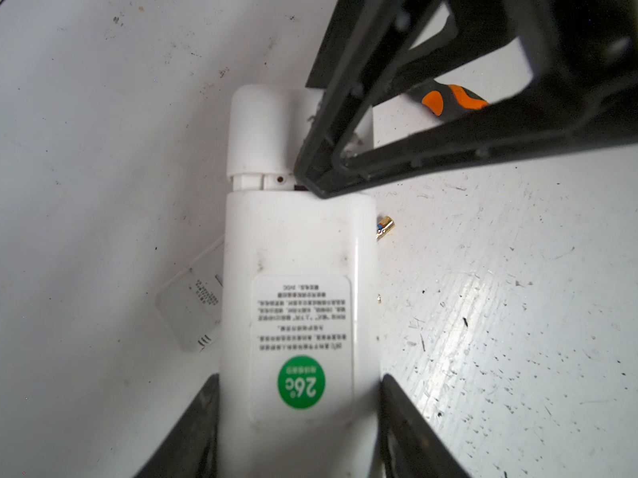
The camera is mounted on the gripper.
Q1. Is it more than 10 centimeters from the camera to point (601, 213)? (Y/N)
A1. Y

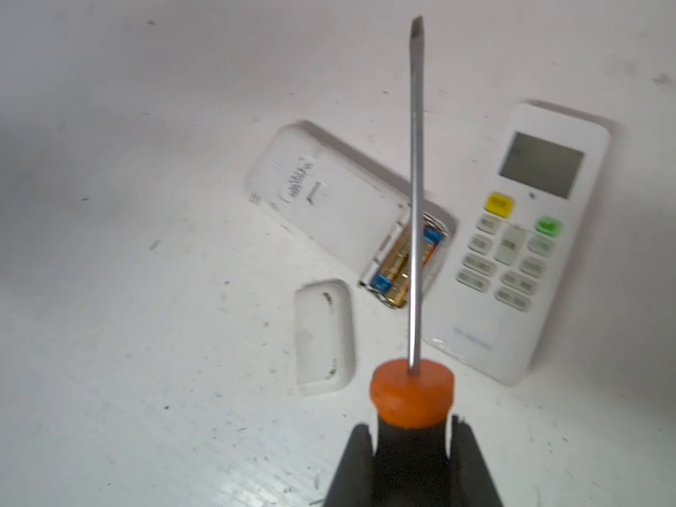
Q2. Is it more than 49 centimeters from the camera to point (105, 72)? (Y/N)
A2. N

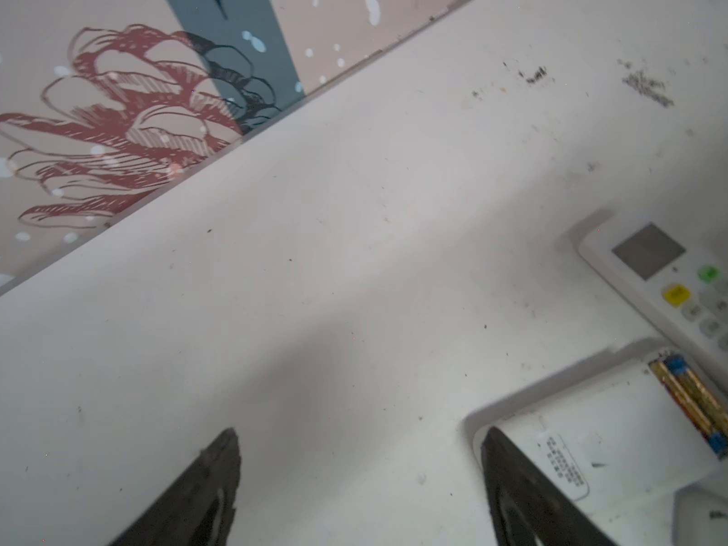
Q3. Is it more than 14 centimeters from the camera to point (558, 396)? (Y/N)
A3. Y

